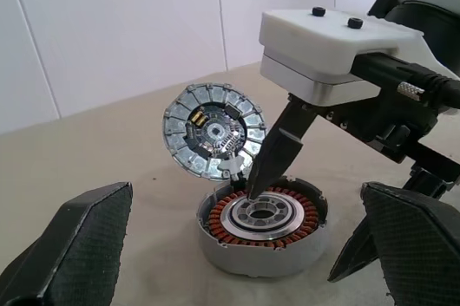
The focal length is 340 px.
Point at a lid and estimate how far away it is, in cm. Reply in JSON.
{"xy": [213, 128], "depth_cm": 24.5}
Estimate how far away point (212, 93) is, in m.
0.234
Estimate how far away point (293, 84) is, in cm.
13.9
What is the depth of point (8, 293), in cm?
5.8
